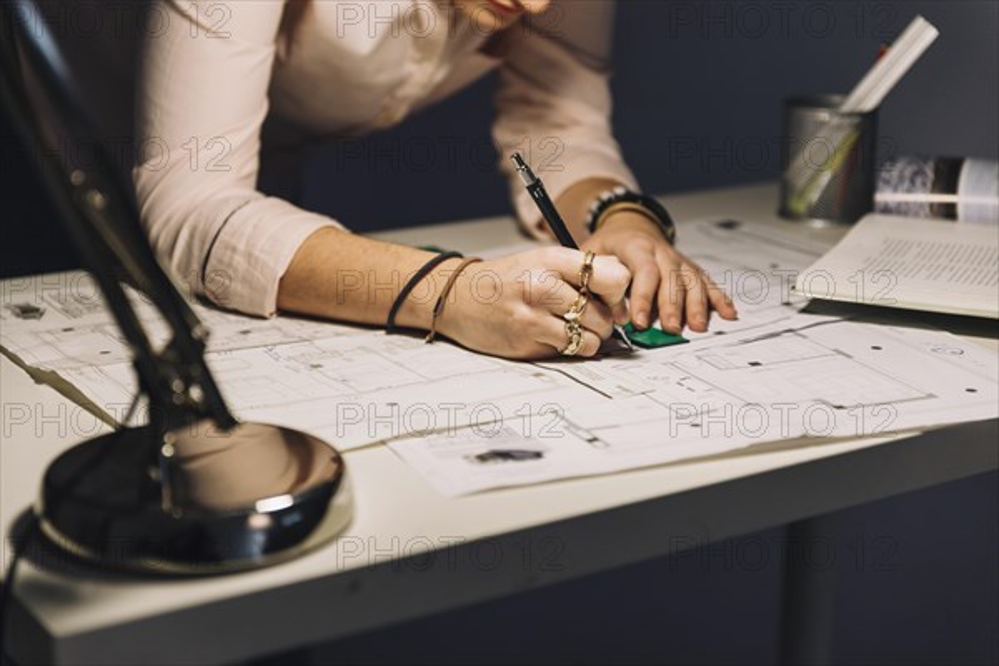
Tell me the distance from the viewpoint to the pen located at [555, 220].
4.3 feet.
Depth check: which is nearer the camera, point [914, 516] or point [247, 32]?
Point [247, 32].
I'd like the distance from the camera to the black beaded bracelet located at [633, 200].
4.9 feet.
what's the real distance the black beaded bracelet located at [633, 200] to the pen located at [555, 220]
0.6 feet.
